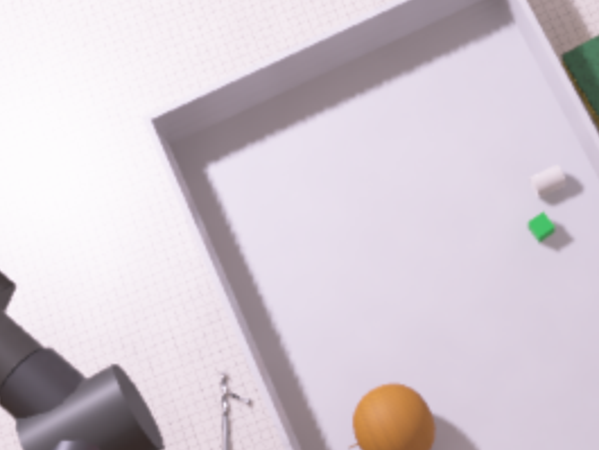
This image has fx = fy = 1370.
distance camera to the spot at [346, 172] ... 1.43 m
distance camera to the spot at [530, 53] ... 1.43 m
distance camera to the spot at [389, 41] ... 1.46 m
